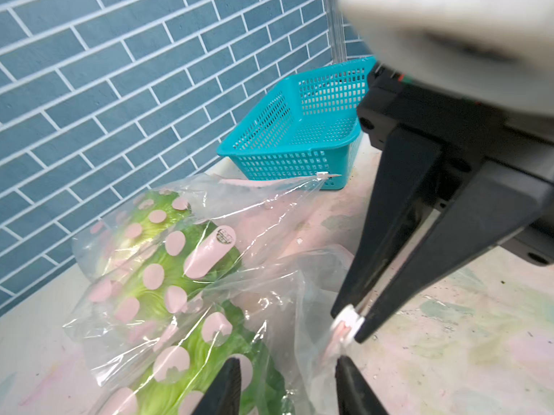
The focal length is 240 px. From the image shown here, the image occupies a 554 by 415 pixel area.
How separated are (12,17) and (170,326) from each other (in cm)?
52.0

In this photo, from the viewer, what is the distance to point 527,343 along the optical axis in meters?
0.200

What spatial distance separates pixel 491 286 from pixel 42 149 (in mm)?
710

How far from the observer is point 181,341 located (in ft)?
0.636

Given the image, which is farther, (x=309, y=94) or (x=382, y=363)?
(x=309, y=94)

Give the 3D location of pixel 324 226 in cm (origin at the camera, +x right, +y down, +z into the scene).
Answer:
(7.3, 3.0, 37.1)

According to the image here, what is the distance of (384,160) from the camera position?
0.095m

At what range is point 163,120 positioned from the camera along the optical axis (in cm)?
58.0

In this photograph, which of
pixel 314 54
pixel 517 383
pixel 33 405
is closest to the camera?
pixel 517 383

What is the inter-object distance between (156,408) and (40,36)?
1.834 ft

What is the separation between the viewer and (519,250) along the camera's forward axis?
0.090 metres

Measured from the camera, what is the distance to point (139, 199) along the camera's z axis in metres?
0.428

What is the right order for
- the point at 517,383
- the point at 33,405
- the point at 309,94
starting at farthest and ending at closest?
the point at 309,94, the point at 33,405, the point at 517,383

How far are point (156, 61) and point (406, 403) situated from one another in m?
0.669

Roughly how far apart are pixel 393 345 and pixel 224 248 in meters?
0.199

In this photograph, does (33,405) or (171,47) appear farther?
(171,47)

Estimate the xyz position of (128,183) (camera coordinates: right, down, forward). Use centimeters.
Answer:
(-33.7, -4.9, 56.9)

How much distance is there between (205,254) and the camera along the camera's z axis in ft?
0.824

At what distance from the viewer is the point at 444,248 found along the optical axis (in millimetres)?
75

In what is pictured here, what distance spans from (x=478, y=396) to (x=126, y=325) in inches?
12.22

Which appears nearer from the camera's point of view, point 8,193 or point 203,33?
point 8,193

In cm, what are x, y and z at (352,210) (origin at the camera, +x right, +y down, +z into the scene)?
(11.9, 0.6, 37.6)

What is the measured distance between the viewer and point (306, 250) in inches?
13.56
